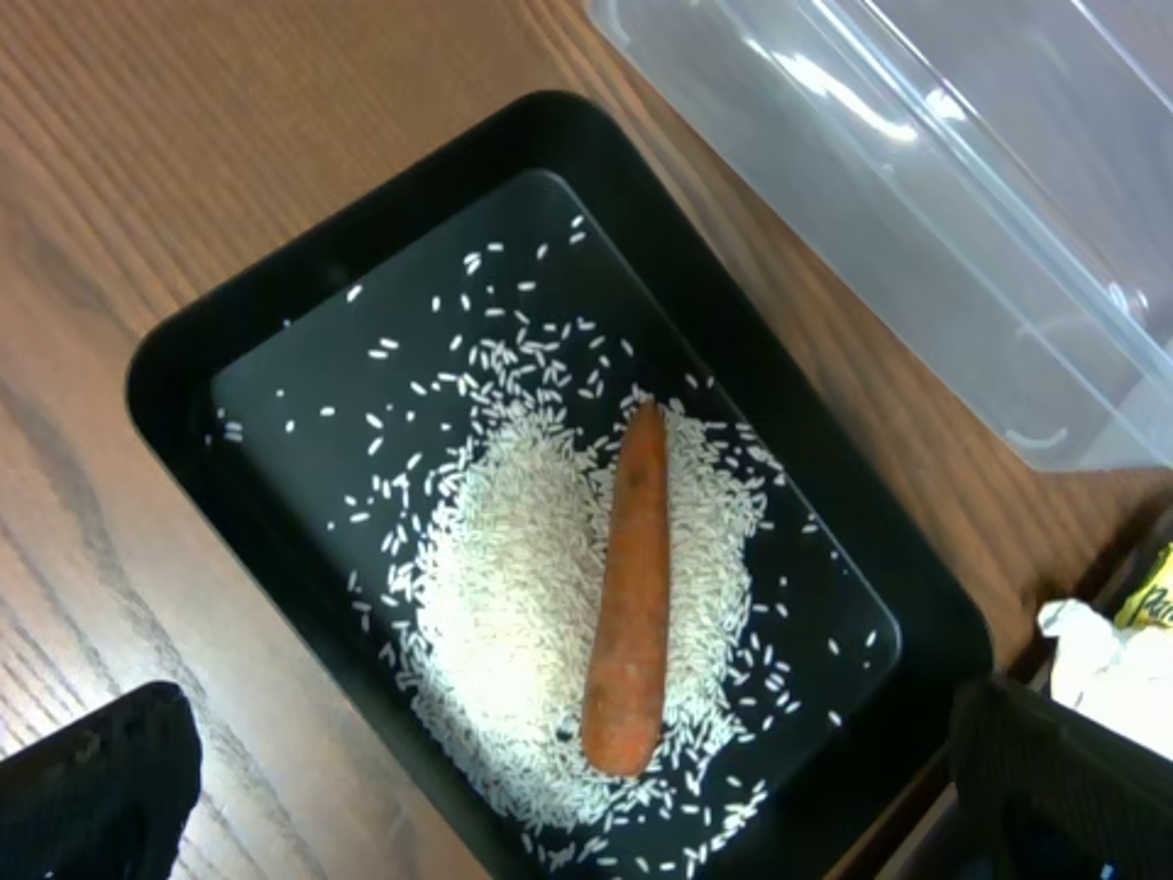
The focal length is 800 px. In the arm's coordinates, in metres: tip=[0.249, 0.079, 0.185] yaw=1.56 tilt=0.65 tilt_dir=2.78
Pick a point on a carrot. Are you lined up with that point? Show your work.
Carrot: pixel (624, 693)
Going straight down, the gripper lands at: (424, 614)
Error right in the picture ≈ 0.064 m
Error up in the picture ≈ -0.023 m
Picture right, in the arm's axes = (cos(yaw), sin(yaw)) = (cos(1.56), sin(1.56)) = (0.011, 1.000)
Picture up, in the arm's axes = (-sin(yaw), cos(yaw)) = (-1.000, 0.011)
Move = error right × picture right + error up × picture up = 0.064 × (0.011, 1.000) + (-0.023) × (-1.000, 0.011) = (0.024, 0.064) m
New position = tip + move = (0.249, 0.079) + (0.024, 0.064) = (0.273, 0.143) m
Length of the move = √(0.024² + 0.064²) = 0.068 m
Lined up (within 0.02 m)? 0.068 ≥ 0.02, so no
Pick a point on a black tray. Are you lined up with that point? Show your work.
Black tray: pixel (543, 169)
Going straight down, the gripper lands at: (424, 614)
Error right in the picture ≈ 0.038 m
Error up in the picture ≈ 0.168 m
Picture right, in the arm's axes = (cos(yaw), sin(yaw)) = (cos(1.56), sin(1.56)) = (0.011, 1.000)
Picture up, in the arm's axes = (-sin(yaw), cos(yaw)) = (-1.000, 0.011)
Move = error right × picture right + error up × picture up = 0.038 × (0.011, 1.000) + 0.168 × (-1.000, 0.011) = (-0.168, 0.040) m
New position = tip + move = (0.249, 0.079) + (-0.168, 0.040) = (0.081, 0.119) m
Length of the move = √((-0.168)² + 0.040²) = 0.173 m
Lined up (within 0.02 m)? 0.173 ≥ 0.02, so no
